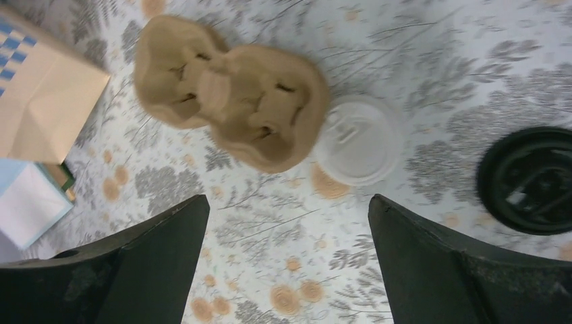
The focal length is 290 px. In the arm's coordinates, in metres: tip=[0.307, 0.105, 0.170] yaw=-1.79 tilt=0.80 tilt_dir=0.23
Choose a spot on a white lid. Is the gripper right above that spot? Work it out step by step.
White lid: pixel (358, 148)
Going straight down, the gripper lands at: (353, 158)
Gap right in the image: about 0.005 m
Gap up in the image: about 0.010 m
Image right, in the arm's axes = (cos(yaw), sin(yaw)) = (cos(-1.79), sin(-1.79)) = (-0.217, -0.976)
Image up, in the arm's axes = (-sin(yaw), cos(yaw)) = (0.976, -0.217)
Move = gap right * image right + gap up * image up = 0.005 * (-0.217, -0.976) + 0.010 * (0.976, -0.217) = (0.009, -0.007) m
New position = tip + move = (0.307, 0.105) + (0.009, -0.007) = (0.316, 0.098) m
Distance to move = sqrt(0.009^2 + (-0.007)^2) = 0.011 m
Lined up (within 0.02 m)? 0.011 < 0.02, so yes
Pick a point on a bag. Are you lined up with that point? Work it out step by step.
Bag: pixel (52, 84)
Going straight down, the gripper lands at: (353, 158)
Gap right in the image: about -0.361 m
Gap up in the image: about 0.085 m
Image right, in the arm's axes = (cos(yaw), sin(yaw)) = (cos(-1.79), sin(-1.79)) = (-0.217, -0.976)
Image up, in the arm's axes = (-sin(yaw), cos(yaw)) = (0.976, -0.217)
Move = gap right * image right + gap up * image up = -0.361 * (-0.217, -0.976) + 0.085 * (0.976, -0.217) = (0.161, 0.334) m
New position = tip + move = (0.307, 0.105) + (0.161, 0.334) = (0.468, 0.439) m
Distance to move = sqrt(0.161^2 + 0.334^2) = 0.371 m
Lined up (within 0.02 m)? 0.371 >= 0.02, so no
